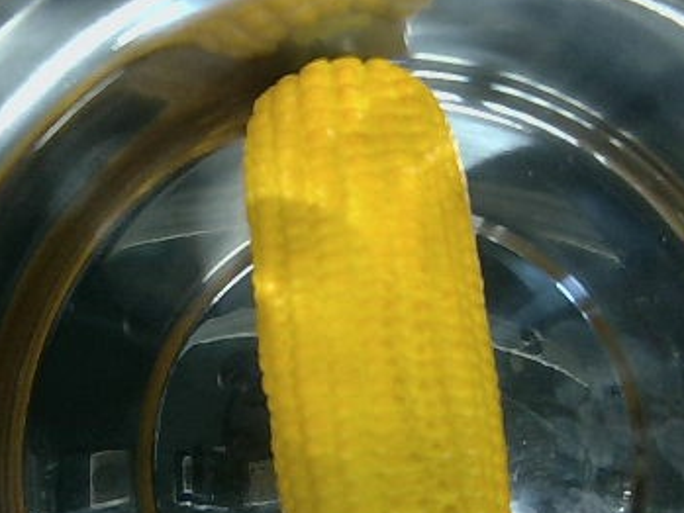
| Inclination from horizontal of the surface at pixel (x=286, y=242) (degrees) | 37 |
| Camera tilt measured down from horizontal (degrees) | 82 |
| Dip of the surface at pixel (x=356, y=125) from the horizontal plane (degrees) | 8 |
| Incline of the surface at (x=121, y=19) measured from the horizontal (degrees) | 50 |
